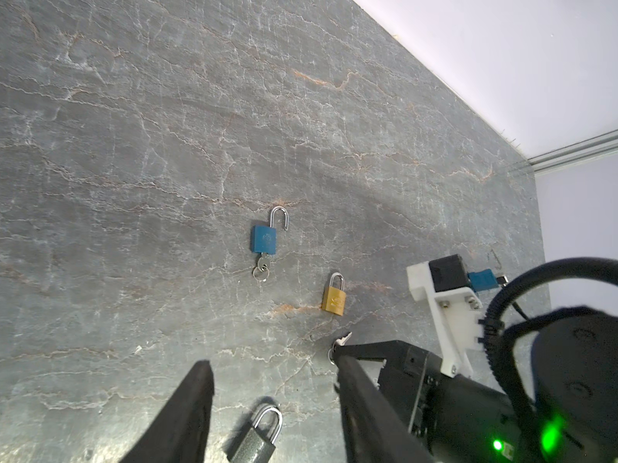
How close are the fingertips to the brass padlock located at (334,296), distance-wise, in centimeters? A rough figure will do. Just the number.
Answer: 20
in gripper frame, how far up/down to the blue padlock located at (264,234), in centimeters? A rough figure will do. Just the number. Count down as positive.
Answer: 3
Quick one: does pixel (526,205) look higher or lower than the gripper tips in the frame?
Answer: higher
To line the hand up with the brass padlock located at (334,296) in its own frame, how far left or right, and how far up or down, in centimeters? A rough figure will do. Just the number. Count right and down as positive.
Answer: [7, 10]
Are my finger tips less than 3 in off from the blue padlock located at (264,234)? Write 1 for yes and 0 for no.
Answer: 0
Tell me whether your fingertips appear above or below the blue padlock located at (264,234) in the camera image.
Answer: below
